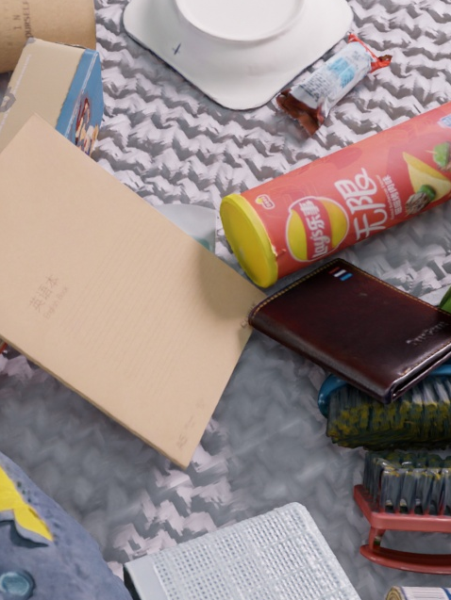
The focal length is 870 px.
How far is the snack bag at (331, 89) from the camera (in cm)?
70.5
